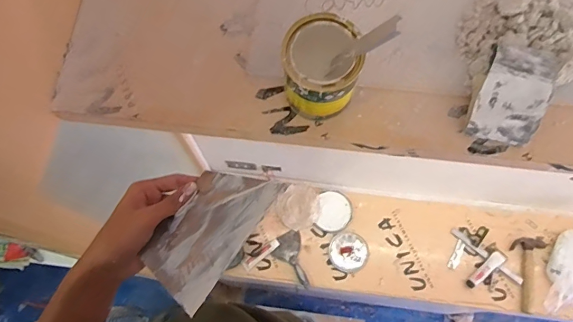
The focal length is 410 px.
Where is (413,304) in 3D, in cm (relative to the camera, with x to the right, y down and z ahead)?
(71.8, 80.8, 229.4)

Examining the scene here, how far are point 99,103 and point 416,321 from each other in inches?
87.76

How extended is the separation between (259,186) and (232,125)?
0.246 meters

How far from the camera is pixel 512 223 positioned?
5.285 feet

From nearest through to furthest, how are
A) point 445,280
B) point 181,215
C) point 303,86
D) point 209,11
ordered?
1. point 181,215
2. point 303,86
3. point 209,11
4. point 445,280

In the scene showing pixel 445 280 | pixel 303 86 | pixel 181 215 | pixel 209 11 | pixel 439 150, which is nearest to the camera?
pixel 181 215

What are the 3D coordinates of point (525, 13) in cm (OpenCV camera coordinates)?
(36.3, -22.3, 62.1)

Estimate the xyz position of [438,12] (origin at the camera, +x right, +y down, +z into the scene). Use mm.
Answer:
(248, -243, 672)

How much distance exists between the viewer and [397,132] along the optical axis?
2.046 feet

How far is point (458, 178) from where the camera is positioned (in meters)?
1.668

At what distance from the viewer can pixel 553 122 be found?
627 mm

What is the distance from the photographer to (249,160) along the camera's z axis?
5.402ft

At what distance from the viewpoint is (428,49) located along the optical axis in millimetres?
654

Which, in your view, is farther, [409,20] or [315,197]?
[315,197]

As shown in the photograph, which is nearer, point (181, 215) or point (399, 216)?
point (181, 215)

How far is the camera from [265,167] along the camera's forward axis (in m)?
1.658

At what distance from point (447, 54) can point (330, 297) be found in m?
1.984

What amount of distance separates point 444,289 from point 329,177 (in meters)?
0.621

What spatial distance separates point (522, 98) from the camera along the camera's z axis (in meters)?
0.577

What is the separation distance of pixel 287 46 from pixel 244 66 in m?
0.158

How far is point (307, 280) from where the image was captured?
1607 mm

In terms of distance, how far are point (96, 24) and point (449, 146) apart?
0.599 metres

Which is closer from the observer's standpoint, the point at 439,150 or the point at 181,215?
the point at 181,215
